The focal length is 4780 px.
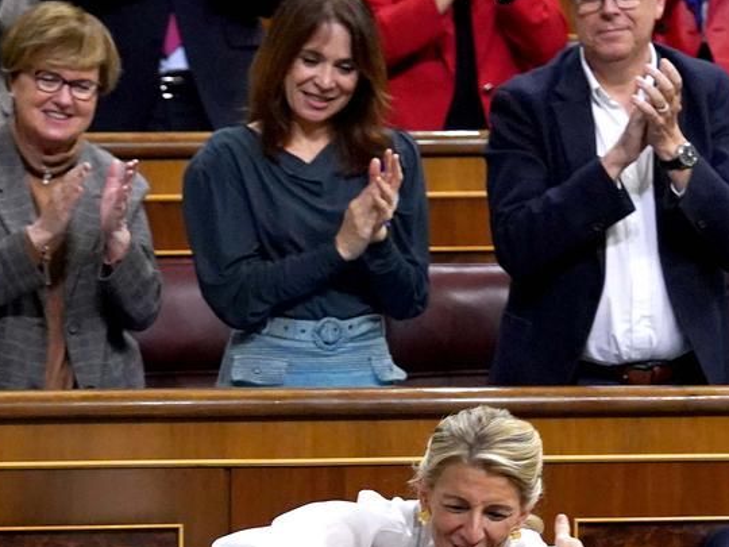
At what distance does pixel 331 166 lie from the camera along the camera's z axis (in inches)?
260

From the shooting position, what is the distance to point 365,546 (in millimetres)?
5118

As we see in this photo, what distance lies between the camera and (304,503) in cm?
620

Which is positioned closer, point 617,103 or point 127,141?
point 617,103

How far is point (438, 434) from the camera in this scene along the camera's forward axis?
4950mm

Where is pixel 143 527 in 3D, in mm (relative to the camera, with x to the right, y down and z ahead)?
(-285, 328, 6170)

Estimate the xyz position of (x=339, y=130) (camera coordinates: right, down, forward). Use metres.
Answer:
(-0.03, -0.20, 6.64)

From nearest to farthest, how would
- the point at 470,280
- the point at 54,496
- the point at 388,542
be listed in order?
the point at 388,542, the point at 54,496, the point at 470,280

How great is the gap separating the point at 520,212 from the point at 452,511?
1.62m

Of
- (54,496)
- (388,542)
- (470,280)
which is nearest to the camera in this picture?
(388,542)

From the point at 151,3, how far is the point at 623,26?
1930 millimetres

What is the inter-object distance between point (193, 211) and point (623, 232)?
0.59 m

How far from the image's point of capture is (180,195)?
8.06 m

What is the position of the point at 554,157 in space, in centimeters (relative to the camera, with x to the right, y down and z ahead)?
(26, -16, 665)

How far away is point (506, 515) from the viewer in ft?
16.0

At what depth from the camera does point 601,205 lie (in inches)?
249

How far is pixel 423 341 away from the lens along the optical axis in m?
7.87

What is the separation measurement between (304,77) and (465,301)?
1.48 m

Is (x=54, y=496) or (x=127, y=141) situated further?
(x=127, y=141)

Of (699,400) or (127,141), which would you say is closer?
(699,400)

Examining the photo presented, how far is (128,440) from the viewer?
6.15 metres

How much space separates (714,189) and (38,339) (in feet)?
3.10

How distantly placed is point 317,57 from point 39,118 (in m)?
0.40
